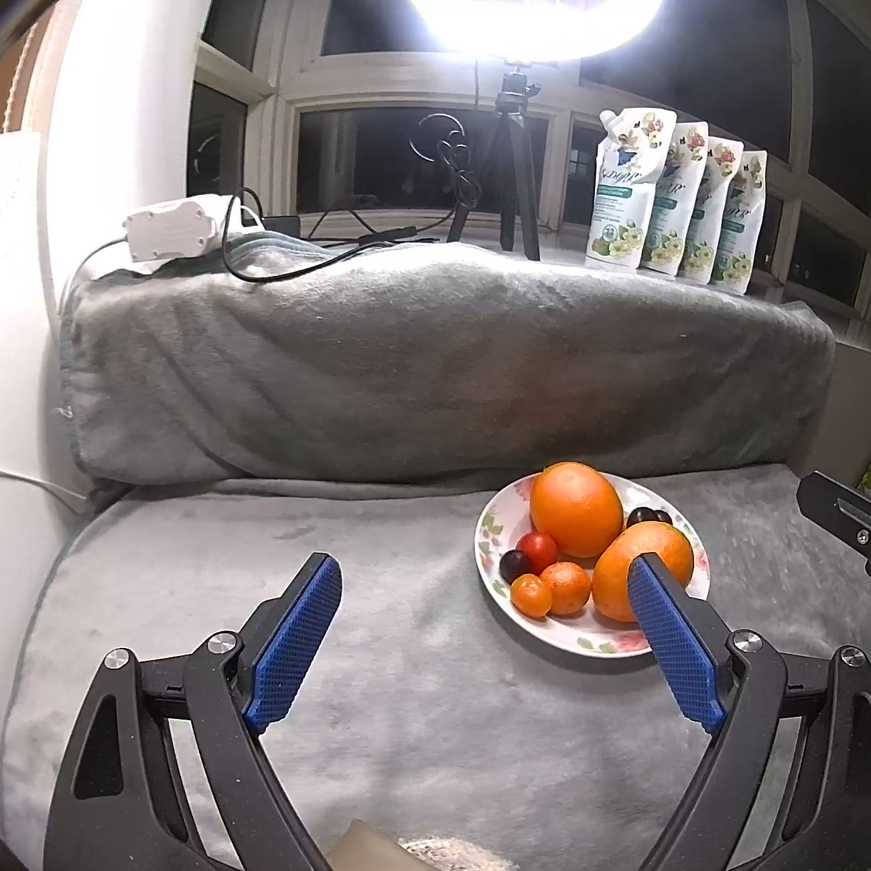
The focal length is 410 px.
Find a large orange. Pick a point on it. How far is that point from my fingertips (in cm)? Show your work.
Where the fingertips would meet: at (483, 552), depth ≈ 13.1 cm
Large orange: at (576, 506), depth ≈ 28.2 cm
Forward = object depth - fingertip depth = 28.2 - 13.1 = 15.1 cm
Right of the fingertips ≈ 6.5 cm
Down from the fingertips ≈ 0.9 cm
Total distance = √(forward² + right² + down²) = √(15.1² + 6.5² + 0.9²) = 16.5 cm
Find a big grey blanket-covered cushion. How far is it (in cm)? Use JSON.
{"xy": [412, 364], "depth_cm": 29.0}
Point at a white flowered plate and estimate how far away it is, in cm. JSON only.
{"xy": [587, 633], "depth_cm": 24.1}
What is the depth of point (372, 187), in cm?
88.2
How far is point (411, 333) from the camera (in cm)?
27.9
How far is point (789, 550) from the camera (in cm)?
31.9
